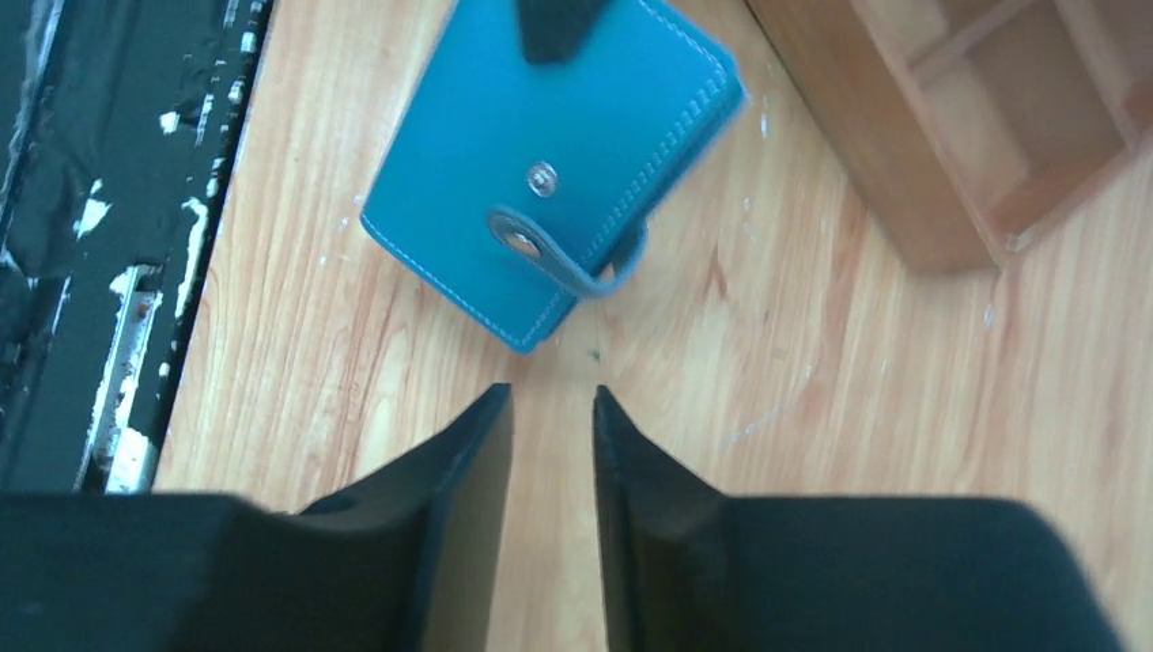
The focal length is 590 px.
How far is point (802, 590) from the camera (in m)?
0.030
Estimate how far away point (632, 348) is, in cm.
25.4
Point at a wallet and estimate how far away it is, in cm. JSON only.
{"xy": [578, 95], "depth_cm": 14.6}
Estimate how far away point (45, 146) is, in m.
0.208
